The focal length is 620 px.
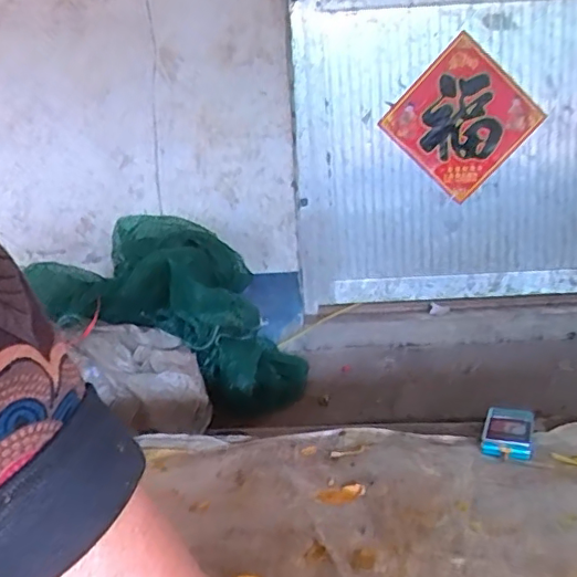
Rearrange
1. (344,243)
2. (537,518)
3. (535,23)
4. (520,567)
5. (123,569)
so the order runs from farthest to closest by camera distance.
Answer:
1. (344,243)
2. (535,23)
3. (537,518)
4. (520,567)
5. (123,569)

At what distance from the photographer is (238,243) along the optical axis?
70.55 inches

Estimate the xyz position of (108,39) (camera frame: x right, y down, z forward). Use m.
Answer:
(-0.479, -0.665, 1.642)

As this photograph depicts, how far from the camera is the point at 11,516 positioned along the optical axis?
7.48 inches

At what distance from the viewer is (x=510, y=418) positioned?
0.778m

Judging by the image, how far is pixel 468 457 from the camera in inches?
28.21

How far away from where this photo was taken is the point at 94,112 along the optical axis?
1.745 meters

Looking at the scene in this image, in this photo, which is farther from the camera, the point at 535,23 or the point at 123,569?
the point at 535,23

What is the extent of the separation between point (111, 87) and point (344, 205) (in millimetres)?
741

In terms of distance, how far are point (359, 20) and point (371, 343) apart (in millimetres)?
893

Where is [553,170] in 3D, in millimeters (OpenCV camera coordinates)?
(752, -335, 1751)

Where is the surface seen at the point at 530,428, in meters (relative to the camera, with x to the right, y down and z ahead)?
(0.299, 0.173, 0.763)

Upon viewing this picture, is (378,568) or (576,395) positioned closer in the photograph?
(378,568)

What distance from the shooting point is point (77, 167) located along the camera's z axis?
181.6cm

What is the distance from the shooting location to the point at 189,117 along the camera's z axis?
5.607 feet

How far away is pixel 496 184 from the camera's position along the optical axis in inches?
69.66

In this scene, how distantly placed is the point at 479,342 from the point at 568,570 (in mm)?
1242

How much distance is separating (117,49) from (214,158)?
381mm

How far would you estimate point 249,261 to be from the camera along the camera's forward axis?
5.902 ft

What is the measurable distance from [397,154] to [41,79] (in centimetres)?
104.1

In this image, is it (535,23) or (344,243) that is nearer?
(535,23)

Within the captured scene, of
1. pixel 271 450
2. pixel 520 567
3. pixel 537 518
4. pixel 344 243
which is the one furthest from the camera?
pixel 344 243

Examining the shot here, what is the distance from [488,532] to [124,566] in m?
0.443
